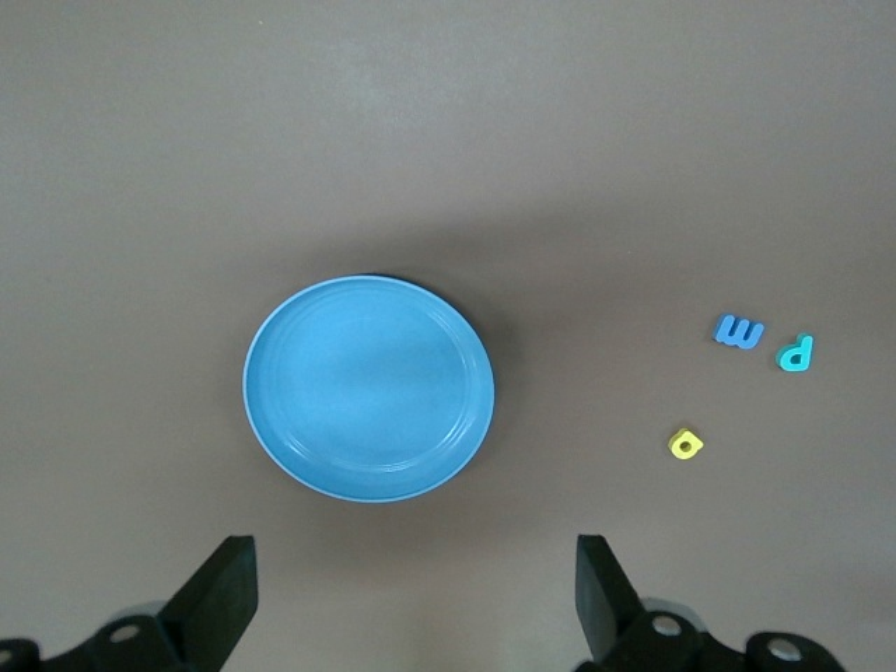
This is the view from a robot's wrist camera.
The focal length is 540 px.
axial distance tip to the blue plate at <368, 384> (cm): 28
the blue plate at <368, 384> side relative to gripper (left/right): left
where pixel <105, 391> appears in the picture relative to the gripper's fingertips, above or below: above
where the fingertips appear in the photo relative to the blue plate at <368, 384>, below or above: below
